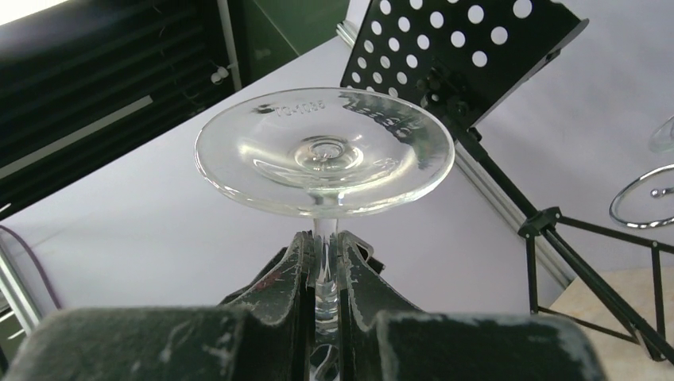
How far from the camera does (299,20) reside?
153.0 centimetres

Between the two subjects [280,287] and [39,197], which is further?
[39,197]

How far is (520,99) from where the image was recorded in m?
0.707

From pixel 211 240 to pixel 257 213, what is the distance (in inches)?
4.97

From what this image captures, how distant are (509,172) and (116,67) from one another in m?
2.130

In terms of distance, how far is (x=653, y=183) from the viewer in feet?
1.953

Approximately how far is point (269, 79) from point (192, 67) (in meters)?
1.685

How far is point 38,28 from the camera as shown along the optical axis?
1.541 m

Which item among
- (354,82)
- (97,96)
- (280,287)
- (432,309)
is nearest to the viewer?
(280,287)

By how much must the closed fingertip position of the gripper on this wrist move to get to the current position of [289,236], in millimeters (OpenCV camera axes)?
(-111, 86, 684)

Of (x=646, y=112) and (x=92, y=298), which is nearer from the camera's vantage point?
(x=646, y=112)

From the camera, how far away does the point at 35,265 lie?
742 mm

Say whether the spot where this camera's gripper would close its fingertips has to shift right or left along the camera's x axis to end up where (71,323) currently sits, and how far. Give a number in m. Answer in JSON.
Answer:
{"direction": "left", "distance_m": 0.022}

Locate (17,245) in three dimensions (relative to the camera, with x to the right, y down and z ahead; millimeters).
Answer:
(-706, 117, 749)

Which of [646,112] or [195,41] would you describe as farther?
[195,41]

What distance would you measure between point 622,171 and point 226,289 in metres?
0.838

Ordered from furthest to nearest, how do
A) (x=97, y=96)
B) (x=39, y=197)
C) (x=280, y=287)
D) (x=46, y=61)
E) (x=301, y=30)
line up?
(x=39, y=197) > (x=97, y=96) > (x=46, y=61) > (x=301, y=30) > (x=280, y=287)

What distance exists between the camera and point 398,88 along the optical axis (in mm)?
636

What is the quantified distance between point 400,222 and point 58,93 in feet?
6.705

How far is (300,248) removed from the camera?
0.119 meters

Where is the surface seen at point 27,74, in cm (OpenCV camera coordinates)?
(-152.5, -58.4, 167.2)

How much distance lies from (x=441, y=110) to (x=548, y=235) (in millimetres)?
242

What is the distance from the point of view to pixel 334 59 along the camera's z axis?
98.5 centimetres

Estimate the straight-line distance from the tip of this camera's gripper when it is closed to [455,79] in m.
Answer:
0.477

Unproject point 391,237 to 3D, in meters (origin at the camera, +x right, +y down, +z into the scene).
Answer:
(0.137, 0.114, 0.870)

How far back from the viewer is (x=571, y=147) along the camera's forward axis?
2.233 ft

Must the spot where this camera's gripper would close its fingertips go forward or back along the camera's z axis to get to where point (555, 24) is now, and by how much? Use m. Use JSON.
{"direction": "forward", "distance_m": 0.250}
